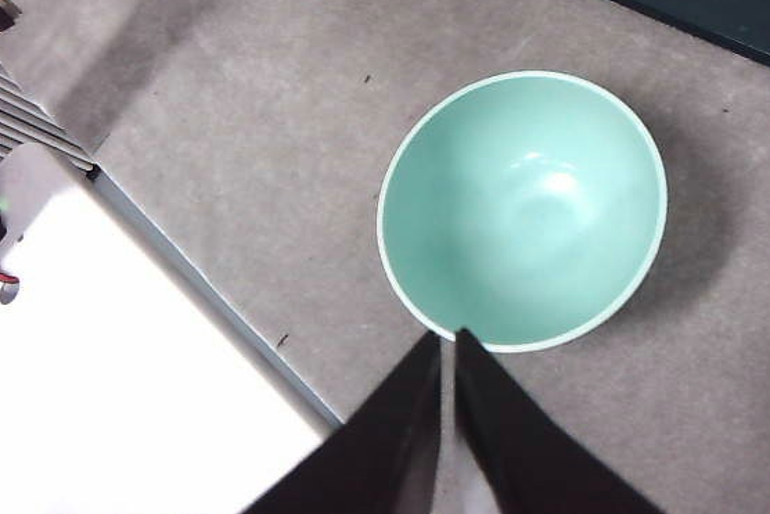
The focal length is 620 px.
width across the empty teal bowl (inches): 5
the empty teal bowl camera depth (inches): 12
